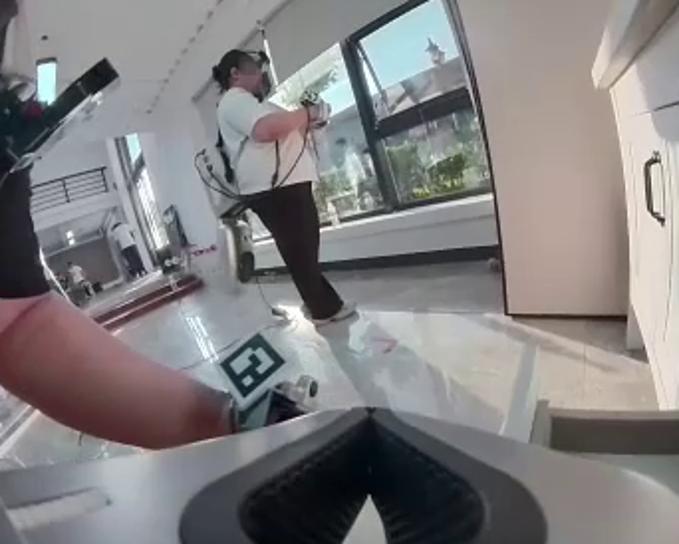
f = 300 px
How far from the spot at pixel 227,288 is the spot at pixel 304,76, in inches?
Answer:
100.4 in
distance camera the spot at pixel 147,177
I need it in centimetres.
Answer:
503.0 cm
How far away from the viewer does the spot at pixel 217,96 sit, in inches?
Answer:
133.3 in
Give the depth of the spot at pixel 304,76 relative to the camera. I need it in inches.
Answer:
95.6 in
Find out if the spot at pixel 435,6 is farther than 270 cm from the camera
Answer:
no
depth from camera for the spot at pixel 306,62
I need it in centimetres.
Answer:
234.4 cm
